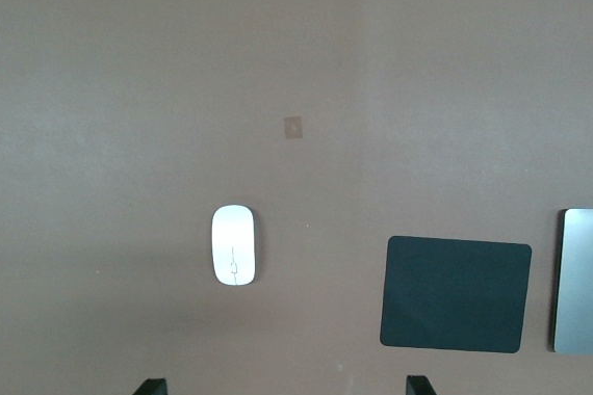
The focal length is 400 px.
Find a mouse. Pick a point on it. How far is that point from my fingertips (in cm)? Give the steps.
Where the fingertips would meet: pixel (289, 384), depth ≈ 16.4 cm
Mouse: pixel (233, 244), depth ≈ 55.9 cm
Ahead = object depth - fingertip depth = 55.9 - 16.4 = 39.5 cm
Right of the fingertips ≈ -10.1 cm
Down from the fingertips ≈ -4.5 cm
Total distance = sqrt(ahead^2 + right^2 + down^2) = sqrt(39.5^2 + (-10.1)^2 + (-4.5)^2) = 41.0 cm
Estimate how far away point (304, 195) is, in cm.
56.2
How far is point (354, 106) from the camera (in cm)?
54.5
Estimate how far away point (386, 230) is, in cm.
56.8
